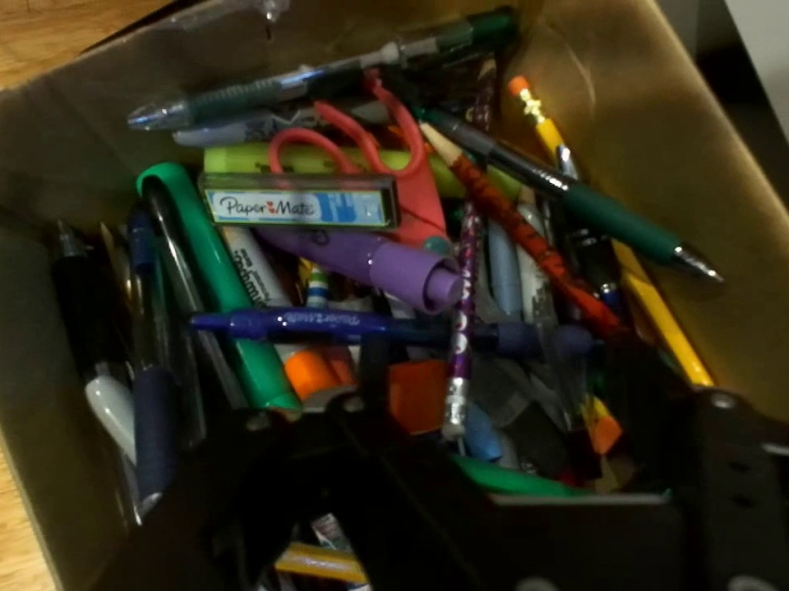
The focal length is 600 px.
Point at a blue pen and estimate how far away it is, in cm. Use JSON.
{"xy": [505, 286], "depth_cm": 21.1}
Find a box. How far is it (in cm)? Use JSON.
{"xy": [31, 157], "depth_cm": 17.3}
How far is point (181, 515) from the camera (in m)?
0.091
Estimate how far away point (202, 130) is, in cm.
19.3
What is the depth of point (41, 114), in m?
0.164
